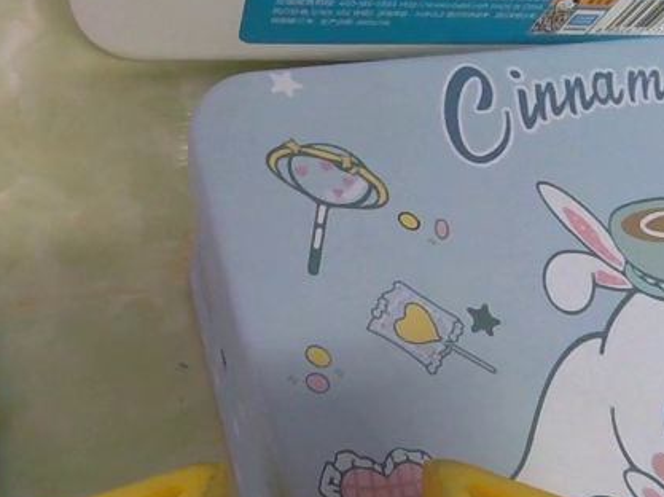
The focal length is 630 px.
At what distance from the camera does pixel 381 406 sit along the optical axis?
3.74 inches

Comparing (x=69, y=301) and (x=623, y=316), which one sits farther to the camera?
(x=69, y=301)

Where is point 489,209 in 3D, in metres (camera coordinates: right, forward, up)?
(0.029, 0.114, 0.007)

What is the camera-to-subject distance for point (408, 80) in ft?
0.40

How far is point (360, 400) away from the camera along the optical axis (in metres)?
0.10

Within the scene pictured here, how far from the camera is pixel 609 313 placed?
0.365 ft

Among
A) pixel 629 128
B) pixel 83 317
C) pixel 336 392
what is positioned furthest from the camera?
pixel 83 317

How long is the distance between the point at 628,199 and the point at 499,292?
3.7 cm

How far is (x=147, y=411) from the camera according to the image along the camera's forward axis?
0.521ft

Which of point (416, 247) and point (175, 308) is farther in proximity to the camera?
point (175, 308)

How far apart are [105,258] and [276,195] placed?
86 millimetres

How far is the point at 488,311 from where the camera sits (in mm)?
106

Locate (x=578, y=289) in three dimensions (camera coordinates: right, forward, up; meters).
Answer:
(0.044, 0.112, -0.007)

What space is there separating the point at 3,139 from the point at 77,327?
0.06 m

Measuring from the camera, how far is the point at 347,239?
4.16 inches

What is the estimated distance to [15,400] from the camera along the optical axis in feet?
0.50

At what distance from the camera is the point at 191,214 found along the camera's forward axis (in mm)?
185

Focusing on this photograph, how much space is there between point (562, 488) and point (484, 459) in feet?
0.04

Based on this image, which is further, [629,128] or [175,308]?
[175,308]

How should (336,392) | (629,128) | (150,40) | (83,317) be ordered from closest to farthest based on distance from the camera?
(336,392) → (629,128) → (83,317) → (150,40)

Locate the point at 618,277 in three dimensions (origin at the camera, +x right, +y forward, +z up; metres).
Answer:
(0.052, 0.115, -0.005)

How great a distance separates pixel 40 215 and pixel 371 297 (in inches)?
4.50

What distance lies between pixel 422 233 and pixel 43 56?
0.15 metres
